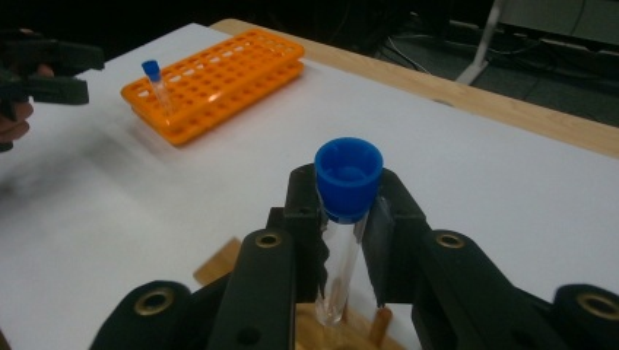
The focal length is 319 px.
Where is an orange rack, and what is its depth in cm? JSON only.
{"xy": [221, 80], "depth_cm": 42.3}
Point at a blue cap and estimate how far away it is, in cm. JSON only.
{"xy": [347, 175], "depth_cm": 8.7}
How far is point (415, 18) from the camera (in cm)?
202.4
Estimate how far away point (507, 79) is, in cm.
156.7
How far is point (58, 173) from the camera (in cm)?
38.9
